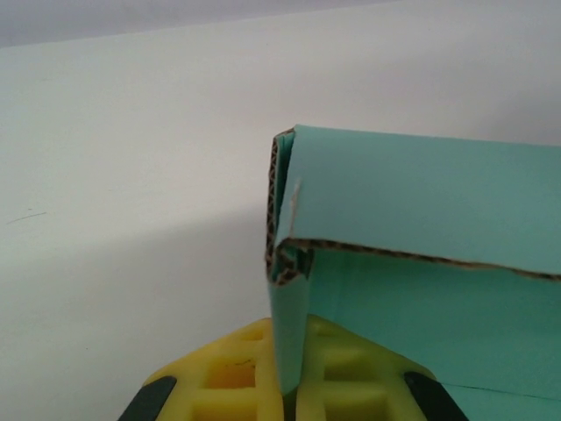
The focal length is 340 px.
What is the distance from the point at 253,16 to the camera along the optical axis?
41.9 centimetres

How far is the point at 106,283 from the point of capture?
0.523ft

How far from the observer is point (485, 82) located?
1.016ft

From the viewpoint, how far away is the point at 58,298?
15.4cm

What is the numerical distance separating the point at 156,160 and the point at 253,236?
0.297 ft

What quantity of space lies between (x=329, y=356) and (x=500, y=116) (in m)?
0.281

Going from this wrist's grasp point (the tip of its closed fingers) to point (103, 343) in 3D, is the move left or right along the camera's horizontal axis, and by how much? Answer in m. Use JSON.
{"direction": "left", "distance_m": 0.074}

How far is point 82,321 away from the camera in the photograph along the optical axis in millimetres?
147

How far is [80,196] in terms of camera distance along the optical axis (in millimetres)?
199

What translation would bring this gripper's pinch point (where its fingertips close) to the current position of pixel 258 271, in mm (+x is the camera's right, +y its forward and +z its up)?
(-11, 73, 5)

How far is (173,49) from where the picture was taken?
0.345m

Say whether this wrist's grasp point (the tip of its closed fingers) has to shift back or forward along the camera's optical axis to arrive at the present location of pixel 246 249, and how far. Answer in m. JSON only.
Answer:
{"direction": "forward", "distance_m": 0.082}

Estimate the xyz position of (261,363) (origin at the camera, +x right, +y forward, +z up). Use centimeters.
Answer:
(-0.3, 6.9, -3.1)

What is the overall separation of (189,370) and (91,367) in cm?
9.3

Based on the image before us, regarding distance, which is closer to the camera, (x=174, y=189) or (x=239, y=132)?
(x=174, y=189)

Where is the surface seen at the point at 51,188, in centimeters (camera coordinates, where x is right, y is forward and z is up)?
(-13.5, 20.3, 1.3)

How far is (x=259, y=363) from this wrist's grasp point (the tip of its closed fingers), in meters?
0.025

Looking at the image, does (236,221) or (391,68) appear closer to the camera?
(236,221)

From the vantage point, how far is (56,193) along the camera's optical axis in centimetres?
20.0

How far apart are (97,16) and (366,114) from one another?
1.122 ft

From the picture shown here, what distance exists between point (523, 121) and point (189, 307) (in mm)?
281

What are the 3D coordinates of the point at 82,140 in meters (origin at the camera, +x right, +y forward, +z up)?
(-0.135, 0.236, 0.048)

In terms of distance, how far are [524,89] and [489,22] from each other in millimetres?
175

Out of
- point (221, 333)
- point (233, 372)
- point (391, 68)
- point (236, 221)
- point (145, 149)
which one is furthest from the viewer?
point (391, 68)

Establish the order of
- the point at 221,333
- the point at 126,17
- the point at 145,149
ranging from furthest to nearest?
1. the point at 126,17
2. the point at 145,149
3. the point at 221,333

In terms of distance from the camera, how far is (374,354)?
7.0 centimetres
